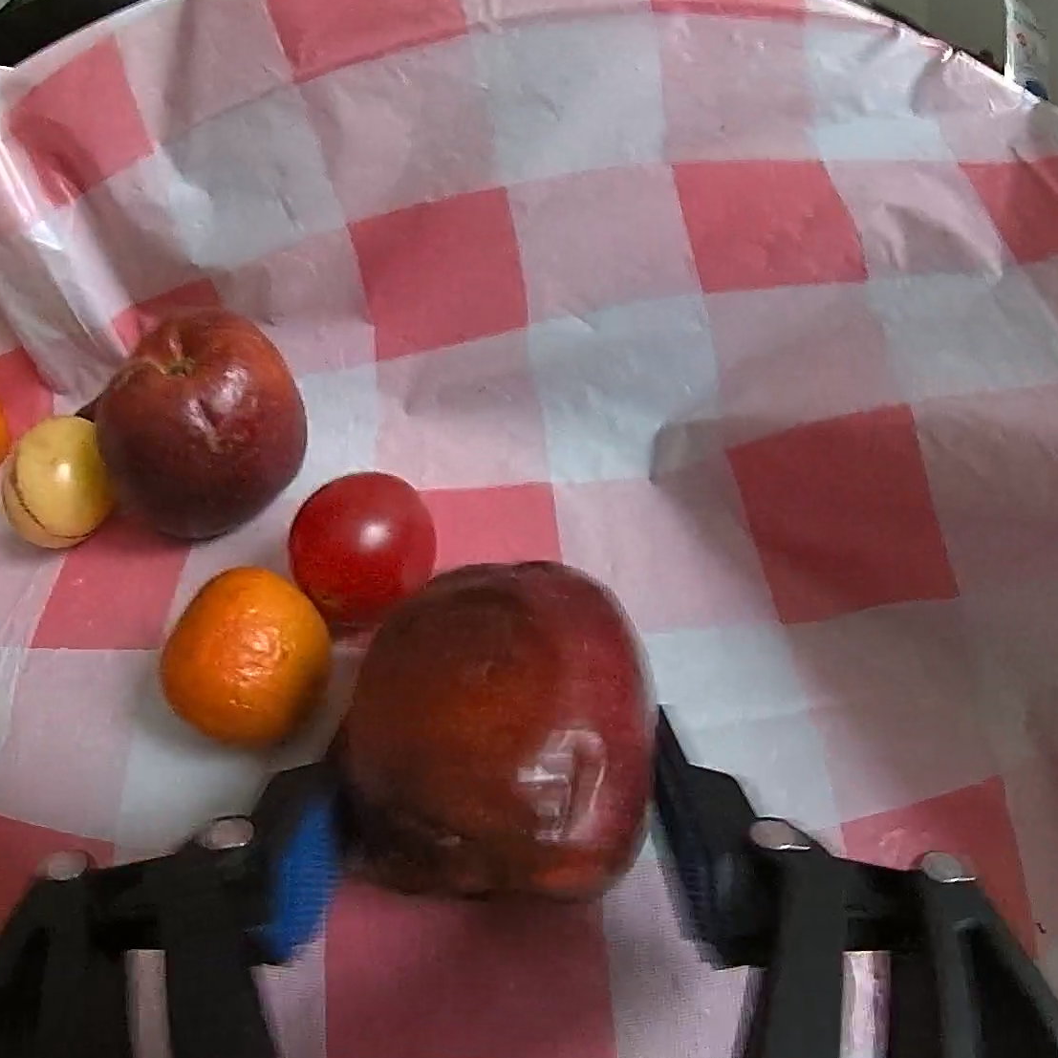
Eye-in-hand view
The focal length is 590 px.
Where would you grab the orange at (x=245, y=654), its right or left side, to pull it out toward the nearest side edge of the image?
left
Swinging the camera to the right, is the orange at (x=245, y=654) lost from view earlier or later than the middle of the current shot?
earlier
